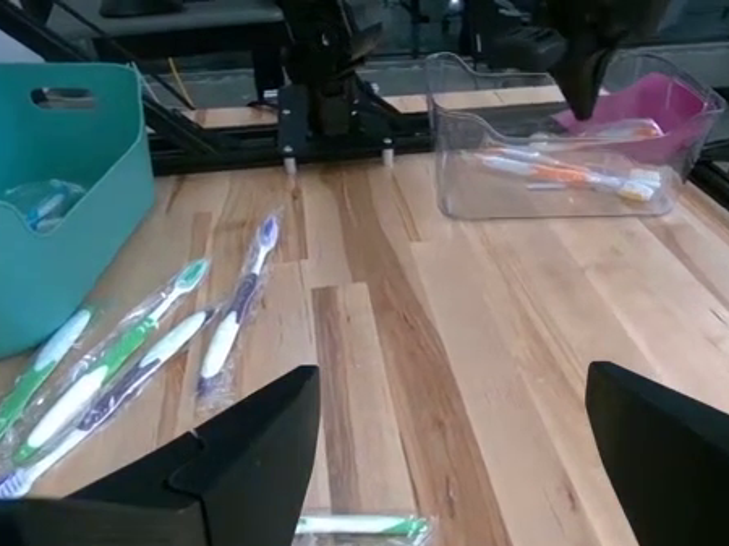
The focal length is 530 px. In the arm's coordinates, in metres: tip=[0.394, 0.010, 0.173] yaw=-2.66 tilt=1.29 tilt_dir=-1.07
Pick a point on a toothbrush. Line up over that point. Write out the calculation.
Toothbrush: at (76, 397)
Where the gripper would land: below the image
Offset right in the image ≈ -0.226 m
Offset up in the image ≈ 0.140 m
Image right, in the arm's axes = (cos(yaw), sin(yaw)) = (cos(-2.66), sin(-2.66)) = (-0.886, -0.463)
Image up, in the arm's axes = (-sin(yaw), cos(yaw)) = (0.463, -0.886)
Move = offset right × image right + offset up × image up = -0.226 × (-0.886, -0.463) + 0.140 × (0.463, -0.886) = (0.265, -0.019) m
Target = tip + move = (0.394, 0.010) + (0.265, -0.019) = (0.659, -0.009) m
Length of the move = √(0.265² + (-0.019)²) = 0.266 m
Lined up already (within 0.02 m)? 0.266 ≥ 0.02, so no
